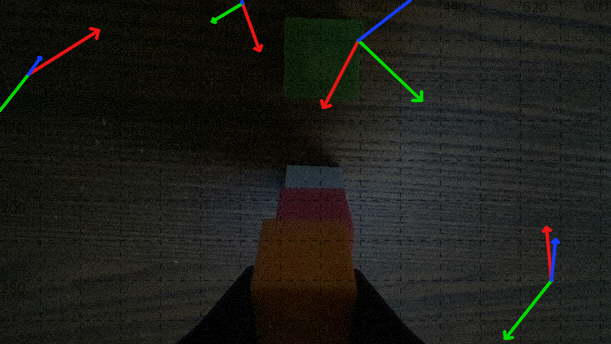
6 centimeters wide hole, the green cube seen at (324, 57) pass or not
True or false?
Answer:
True.
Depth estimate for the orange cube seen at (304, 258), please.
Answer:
Approximately 8.1 centimeters.
